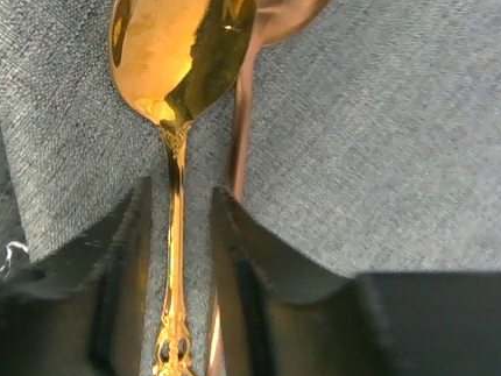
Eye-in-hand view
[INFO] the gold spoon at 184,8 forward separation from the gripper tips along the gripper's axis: 21 mm
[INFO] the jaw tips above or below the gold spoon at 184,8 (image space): Below
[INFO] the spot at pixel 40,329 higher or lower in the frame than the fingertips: Lower
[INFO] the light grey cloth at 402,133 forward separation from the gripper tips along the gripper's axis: 35 mm
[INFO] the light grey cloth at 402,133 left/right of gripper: Right
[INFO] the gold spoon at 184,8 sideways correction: Right by 2 mm
